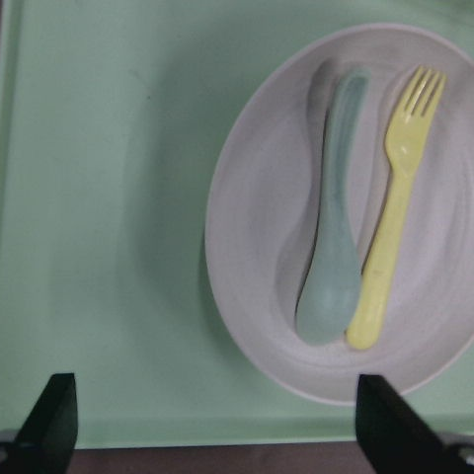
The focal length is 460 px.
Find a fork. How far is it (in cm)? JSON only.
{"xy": [413, 116], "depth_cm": 26.4}
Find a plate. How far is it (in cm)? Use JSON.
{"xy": [261, 219], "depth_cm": 25.2}
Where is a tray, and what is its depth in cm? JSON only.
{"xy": [120, 96], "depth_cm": 22.4}
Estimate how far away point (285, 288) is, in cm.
26.5
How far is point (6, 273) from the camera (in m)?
0.219
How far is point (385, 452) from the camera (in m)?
0.118
